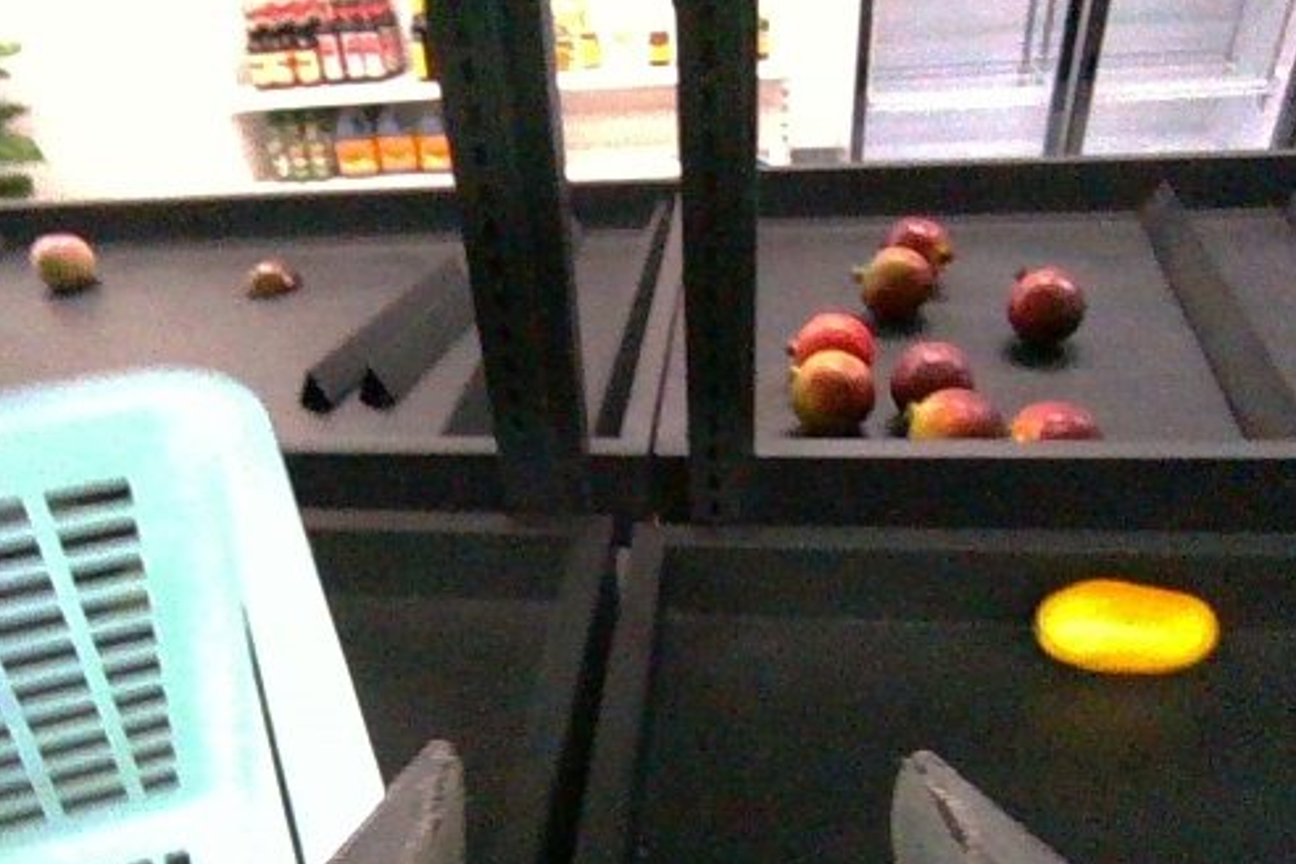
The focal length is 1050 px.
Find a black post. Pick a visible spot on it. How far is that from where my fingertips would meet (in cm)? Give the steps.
Where the fingertips would meet: pixel (673, 785), depth: about 10.0 cm
Black post: pixel (709, 262), depth: about 72.8 cm
Forward = object depth - fingertip depth = 72.8 - 10.0 = 62.8 cm
Right of the fingertips: about 7.4 cm
Down from the fingertips: about -22.2 cm
Distance = sqrt(forward^2 + right^2 + down^2) = sqrt(62.8^2 + 7.4^2 + (-22.2)^2) = 67.0 cm
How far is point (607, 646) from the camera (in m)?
0.788
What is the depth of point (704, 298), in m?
0.745
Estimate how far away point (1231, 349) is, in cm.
105.1
